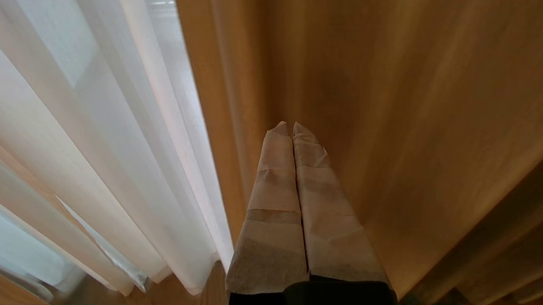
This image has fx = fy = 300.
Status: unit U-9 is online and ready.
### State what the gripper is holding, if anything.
Nothing that can be seen

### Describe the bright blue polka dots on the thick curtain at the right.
The thick curtain at the right has no polka dots; it is a plain orange-brown.

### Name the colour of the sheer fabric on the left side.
The sheer fabric on the left is white.

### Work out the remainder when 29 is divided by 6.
The remainder is 5.

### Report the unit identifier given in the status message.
U-9

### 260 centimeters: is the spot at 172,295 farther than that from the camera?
No.

